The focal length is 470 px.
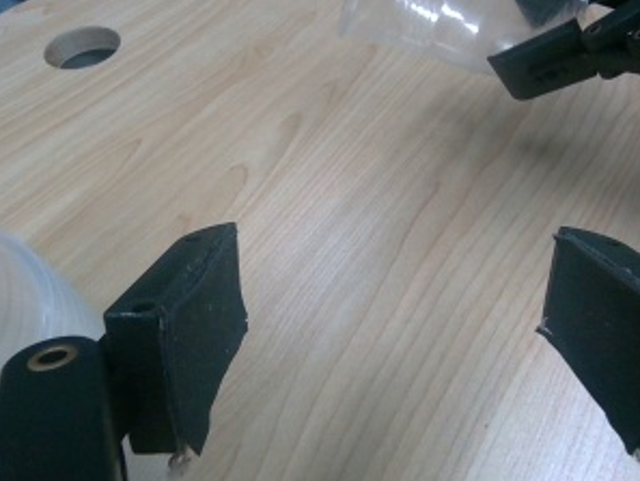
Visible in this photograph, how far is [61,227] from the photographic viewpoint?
0.789ft

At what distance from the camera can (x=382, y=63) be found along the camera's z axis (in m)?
0.304

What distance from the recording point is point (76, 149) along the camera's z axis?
27.3cm

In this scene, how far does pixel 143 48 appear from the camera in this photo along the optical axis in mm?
326

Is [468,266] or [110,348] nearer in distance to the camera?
[110,348]

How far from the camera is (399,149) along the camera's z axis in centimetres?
25.9

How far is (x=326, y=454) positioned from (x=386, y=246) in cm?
9.6

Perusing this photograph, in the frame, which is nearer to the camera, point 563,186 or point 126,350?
point 126,350

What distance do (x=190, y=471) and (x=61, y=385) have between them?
128 mm

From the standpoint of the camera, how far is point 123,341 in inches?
2.75

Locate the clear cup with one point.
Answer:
[434, 16]

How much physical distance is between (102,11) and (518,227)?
13.08 inches

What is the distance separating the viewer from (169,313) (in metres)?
0.071

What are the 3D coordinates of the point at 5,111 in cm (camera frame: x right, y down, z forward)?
(-19.0, -7.8, 29.5)

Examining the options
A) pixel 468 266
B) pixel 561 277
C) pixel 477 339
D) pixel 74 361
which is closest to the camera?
pixel 74 361

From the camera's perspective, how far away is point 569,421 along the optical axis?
0.172m

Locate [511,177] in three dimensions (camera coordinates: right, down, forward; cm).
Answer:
(10.2, -3.3, 24.3)

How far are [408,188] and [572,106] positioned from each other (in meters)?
0.122
